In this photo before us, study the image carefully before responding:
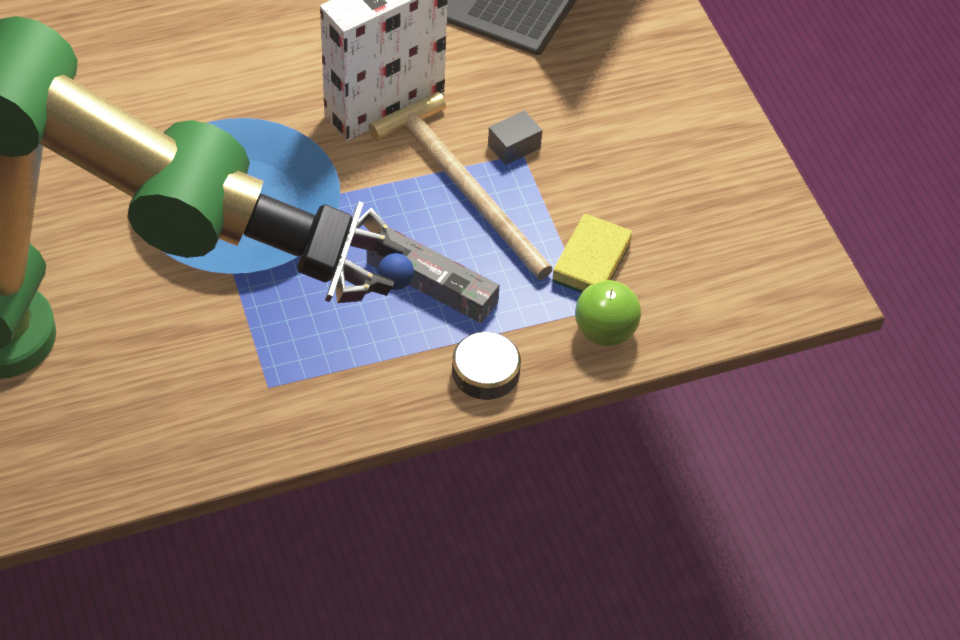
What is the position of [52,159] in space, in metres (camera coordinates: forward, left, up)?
(2.622, 0.577, 0.217)

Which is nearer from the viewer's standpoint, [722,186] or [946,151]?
[722,186]

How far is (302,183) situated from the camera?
2602mm

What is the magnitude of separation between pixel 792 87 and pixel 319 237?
193.4cm

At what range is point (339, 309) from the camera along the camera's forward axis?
248.7cm

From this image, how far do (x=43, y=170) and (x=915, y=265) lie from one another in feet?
5.53

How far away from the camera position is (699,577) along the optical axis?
3.16 m

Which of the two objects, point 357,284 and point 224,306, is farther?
point 224,306

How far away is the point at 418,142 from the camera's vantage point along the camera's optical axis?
265.2cm

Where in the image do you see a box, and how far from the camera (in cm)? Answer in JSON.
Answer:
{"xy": [445, 279], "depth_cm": 247.4}

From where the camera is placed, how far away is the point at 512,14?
9.195 ft

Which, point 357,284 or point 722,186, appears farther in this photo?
point 722,186

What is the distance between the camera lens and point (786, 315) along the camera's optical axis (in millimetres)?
2509

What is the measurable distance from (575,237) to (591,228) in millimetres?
27

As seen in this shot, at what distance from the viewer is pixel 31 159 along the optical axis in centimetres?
210.9

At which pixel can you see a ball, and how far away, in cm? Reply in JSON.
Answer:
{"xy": [397, 270], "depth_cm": 211.1}

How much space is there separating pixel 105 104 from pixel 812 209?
1.02 meters

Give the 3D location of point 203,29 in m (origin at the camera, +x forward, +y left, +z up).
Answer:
(2.780, 0.395, 0.415)

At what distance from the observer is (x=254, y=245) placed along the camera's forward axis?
254.0 centimetres
